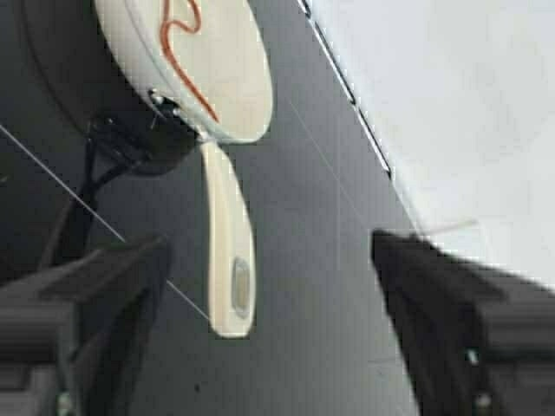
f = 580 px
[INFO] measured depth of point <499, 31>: 74.8 cm.
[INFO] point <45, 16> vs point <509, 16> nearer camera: Point <45, 16>.
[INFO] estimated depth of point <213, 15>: 42.5 cm.
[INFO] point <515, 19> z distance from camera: 73.6 cm.
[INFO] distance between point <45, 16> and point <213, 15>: 18.8 cm.
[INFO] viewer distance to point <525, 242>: 95.9 cm.
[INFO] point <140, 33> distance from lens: 27.8 cm.
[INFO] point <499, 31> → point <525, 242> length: 37.3 cm.
